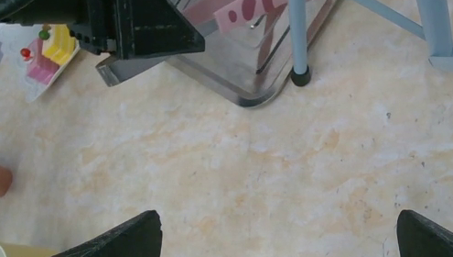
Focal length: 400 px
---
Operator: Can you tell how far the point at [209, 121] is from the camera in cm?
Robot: 46.9 centimeters
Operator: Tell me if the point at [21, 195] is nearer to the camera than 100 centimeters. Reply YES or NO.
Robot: YES
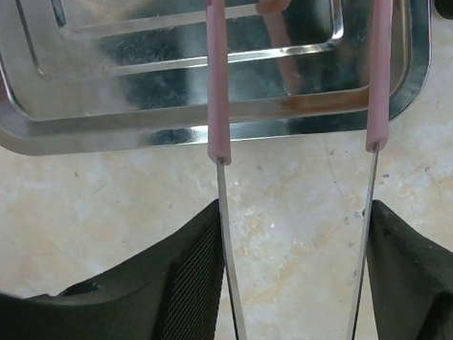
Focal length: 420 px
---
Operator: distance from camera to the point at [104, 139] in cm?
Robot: 25.3 centimeters
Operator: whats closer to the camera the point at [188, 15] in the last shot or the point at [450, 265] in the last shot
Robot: the point at [450, 265] in the last shot
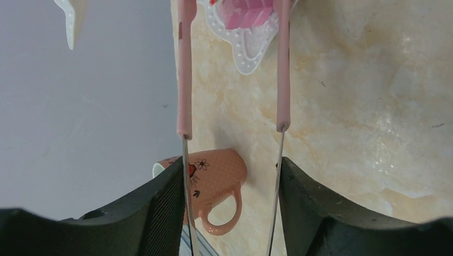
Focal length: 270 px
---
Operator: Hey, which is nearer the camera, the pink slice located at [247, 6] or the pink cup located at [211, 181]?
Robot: the pink slice
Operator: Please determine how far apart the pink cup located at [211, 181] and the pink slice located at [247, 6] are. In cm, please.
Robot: 16.3 centimeters
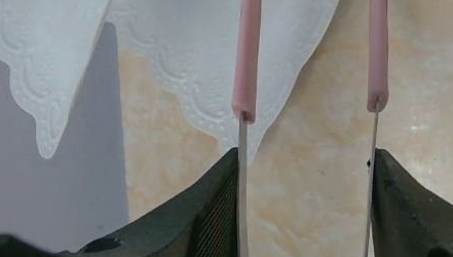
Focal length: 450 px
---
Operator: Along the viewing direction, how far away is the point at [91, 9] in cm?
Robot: 21.4 centimeters
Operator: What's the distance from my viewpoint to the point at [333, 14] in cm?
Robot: 28.2 centimeters
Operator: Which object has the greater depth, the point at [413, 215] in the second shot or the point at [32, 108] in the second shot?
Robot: the point at [32, 108] in the second shot
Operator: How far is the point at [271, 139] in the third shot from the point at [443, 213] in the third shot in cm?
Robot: 13.9 centimeters
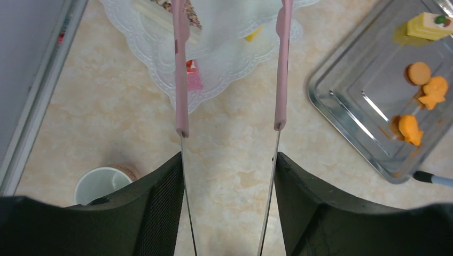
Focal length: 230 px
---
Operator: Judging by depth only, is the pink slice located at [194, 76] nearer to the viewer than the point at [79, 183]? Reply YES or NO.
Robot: NO
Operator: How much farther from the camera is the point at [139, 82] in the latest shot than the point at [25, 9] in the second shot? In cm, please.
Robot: 11.3 centimeters
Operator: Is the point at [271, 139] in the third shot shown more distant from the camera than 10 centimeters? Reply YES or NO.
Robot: YES
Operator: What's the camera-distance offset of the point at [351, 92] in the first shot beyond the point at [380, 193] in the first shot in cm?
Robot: 5.2 centimeters
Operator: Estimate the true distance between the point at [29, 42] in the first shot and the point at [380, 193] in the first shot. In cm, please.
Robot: 63.8 centimeters
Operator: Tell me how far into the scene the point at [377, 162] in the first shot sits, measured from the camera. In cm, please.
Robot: 33.9 centimeters
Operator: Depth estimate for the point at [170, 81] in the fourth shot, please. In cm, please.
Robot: 38.4 centimeters
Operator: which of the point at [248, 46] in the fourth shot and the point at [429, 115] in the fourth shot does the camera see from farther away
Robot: the point at [429, 115] in the fourth shot
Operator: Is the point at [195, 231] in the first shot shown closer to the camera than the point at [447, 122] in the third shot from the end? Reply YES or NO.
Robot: NO
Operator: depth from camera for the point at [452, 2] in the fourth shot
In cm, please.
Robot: 22.5 centimeters
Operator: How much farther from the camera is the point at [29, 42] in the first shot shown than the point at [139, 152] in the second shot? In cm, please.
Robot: 47.0 centimeters
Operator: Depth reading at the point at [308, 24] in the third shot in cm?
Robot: 18.9 centimeters
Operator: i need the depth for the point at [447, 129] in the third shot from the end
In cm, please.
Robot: 13.5 centimeters
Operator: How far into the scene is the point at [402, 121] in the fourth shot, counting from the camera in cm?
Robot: 25.7 centimeters
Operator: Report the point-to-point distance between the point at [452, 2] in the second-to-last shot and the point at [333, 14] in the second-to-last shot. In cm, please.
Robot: 7.9 centimeters
